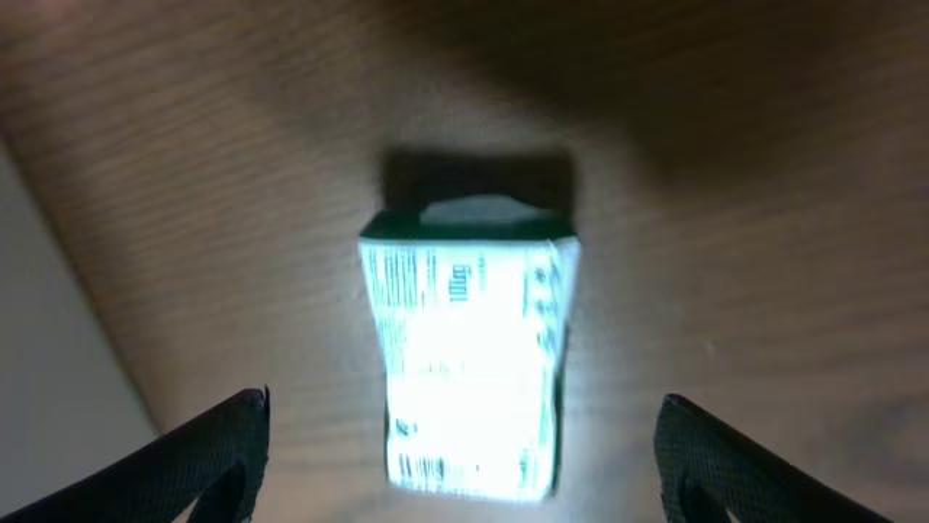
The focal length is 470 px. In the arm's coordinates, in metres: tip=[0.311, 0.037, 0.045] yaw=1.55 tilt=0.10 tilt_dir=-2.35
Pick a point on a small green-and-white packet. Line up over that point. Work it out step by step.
Small green-and-white packet: at (468, 356)
Where the gripper would land: (468, 352)
Gap right in the image ≈ 0.000 m
Gap up in the image ≈ -0.001 m
Image right, in the arm's axes = (cos(yaw), sin(yaw)) = (cos(1.55), sin(1.55)) = (0.021, 1.000)
Image up, in the arm's axes = (-sin(yaw), cos(yaw)) = (-1.000, 0.021)
Move = gap right · image right + gap up · image up = 0.000 · (0.021, 1.000) + (-0.001) · (-1.000, 0.021) = (0.001, 0.000) m
Target = tip + move = (0.311, 0.037) + (0.001, 0.000) = (0.312, 0.037) m
Distance to move = √(0.001² + 0.000²) = 0.001 m
Lined up already (within 0.02 m)? 0.001 < 0.02, so yes
